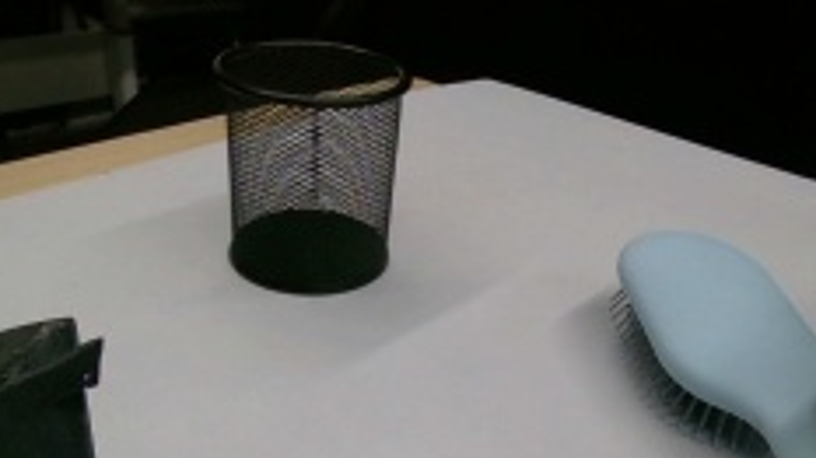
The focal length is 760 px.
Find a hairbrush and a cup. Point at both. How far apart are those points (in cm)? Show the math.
Hairbrush: pixel (737, 347), depth ~ 29.5 cm
Cup: pixel (313, 166), depth ~ 33.3 cm
Difference across the image ~ 18.7 cm
Depth difference = 33.3 - 29.5 = 3.8 cm
Total distance = sqrt(difference across the image**2 + depth difference**2) = sqrt(18.7**2 + 3.8**2) = 19.1 cm
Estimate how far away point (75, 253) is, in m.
0.39
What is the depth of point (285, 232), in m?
0.35
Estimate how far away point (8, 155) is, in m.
1.90
